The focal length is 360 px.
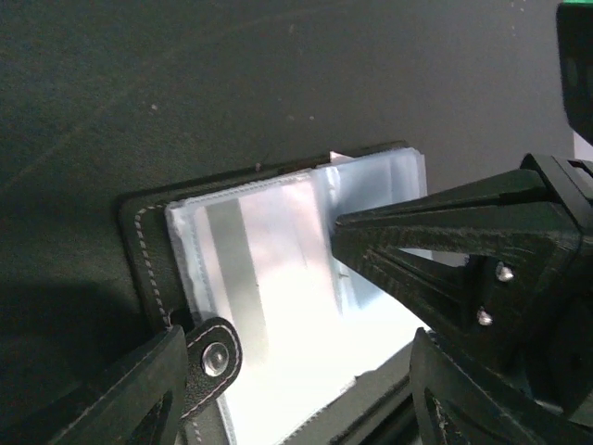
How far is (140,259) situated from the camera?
0.104 meters

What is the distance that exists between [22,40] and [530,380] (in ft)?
0.564

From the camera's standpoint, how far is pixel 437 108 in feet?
0.763

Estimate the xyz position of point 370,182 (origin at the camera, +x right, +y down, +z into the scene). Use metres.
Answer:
(0.033, -0.020, 0.167)

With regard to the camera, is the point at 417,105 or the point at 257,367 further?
the point at 417,105

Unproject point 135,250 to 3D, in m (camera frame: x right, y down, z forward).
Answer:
(-0.046, 0.007, 0.103)

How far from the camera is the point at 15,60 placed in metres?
0.086

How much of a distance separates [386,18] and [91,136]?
166mm

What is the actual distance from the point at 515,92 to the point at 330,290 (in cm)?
31.0

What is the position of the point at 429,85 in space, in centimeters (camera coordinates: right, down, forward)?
(8.2, -8.7, 22.5)

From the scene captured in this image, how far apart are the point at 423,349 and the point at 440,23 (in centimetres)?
22.7

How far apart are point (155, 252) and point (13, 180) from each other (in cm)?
3.8

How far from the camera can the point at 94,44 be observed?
0.097 meters

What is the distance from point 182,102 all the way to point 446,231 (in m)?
0.096

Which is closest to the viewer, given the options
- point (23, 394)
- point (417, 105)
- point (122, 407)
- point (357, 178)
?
point (122, 407)

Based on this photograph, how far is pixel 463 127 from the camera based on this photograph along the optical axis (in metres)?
0.259

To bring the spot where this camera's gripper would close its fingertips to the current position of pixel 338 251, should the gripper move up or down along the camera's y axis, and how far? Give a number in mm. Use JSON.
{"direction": "up", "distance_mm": 22}

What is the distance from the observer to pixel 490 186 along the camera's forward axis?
136mm

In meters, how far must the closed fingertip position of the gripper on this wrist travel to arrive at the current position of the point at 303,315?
0.045

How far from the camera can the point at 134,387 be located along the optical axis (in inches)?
2.74

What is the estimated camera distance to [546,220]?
0.109 metres

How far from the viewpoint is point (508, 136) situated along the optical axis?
0.326 meters

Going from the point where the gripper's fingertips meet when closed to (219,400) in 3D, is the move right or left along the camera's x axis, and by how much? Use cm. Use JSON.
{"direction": "left", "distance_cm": 2.5}

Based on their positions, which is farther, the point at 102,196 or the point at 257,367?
the point at 257,367

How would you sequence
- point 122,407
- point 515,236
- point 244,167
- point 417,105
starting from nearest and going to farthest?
point 122,407 < point 515,236 < point 244,167 < point 417,105

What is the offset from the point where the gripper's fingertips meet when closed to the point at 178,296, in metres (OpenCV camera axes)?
(-0.036, -0.012, 0.014)
